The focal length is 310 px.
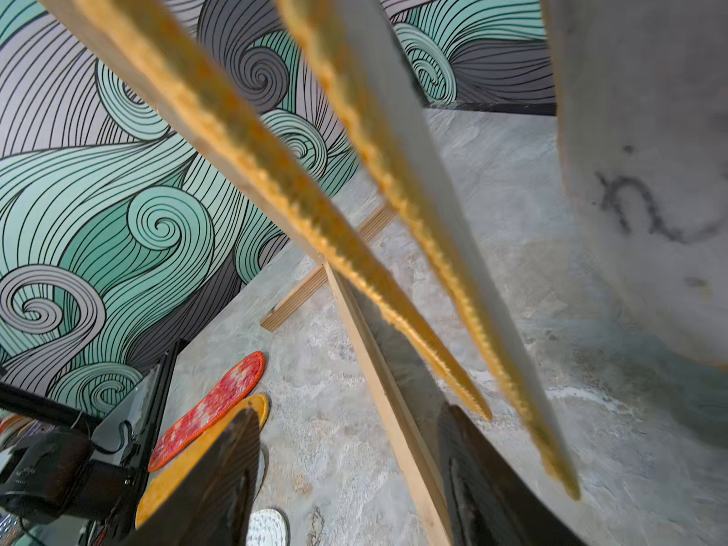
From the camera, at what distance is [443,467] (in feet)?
0.310

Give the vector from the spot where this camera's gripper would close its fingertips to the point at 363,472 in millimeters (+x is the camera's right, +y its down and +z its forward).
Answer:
(5, 102, 156)

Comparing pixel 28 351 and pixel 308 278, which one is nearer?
pixel 308 278

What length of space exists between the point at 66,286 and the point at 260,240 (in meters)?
0.390

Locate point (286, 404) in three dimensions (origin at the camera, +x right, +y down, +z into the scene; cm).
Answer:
(-9.2, 14.5, 35.7)

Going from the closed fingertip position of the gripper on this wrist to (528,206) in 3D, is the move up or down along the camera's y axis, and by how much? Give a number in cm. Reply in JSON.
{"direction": "up", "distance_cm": 11.0}

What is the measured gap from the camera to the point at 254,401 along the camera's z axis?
15.55 inches

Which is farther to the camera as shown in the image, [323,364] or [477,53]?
[477,53]

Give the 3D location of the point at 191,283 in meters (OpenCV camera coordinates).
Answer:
(-0.386, 0.021, 0.658)

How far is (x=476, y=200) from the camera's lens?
1.182ft

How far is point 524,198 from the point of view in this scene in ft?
1.039

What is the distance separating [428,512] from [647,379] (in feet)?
0.463

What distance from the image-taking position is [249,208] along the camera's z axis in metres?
0.637

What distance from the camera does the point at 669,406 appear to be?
0.173 m

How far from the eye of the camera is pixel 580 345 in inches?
8.44

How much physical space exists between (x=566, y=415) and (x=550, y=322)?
2.41 inches

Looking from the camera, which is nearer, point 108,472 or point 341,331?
point 341,331

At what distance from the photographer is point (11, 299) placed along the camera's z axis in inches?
21.56

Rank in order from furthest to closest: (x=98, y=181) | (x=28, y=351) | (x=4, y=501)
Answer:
(x=28, y=351), (x=98, y=181), (x=4, y=501)

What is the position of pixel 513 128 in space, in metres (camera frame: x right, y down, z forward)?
(0.186, -0.170, 0.400)

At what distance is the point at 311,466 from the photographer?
0.285m

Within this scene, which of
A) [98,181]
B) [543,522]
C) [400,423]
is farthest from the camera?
[98,181]

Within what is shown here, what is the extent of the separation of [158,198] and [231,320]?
26.2cm

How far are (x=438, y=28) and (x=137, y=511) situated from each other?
2.485 ft

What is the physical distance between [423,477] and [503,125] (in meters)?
0.401

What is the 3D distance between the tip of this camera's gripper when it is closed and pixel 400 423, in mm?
144

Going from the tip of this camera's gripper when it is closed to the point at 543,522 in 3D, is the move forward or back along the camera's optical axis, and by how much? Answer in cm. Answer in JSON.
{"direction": "back", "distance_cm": 3.1}
